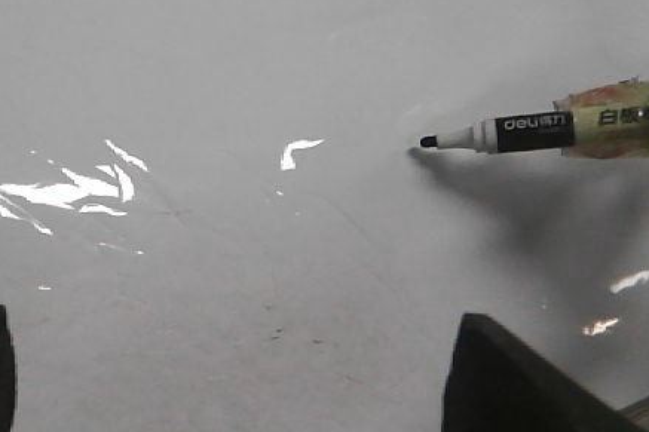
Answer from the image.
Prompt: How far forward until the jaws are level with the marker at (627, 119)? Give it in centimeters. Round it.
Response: Approximately 15 centimeters

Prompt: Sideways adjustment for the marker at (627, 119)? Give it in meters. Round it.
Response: Right: 0.14 meters

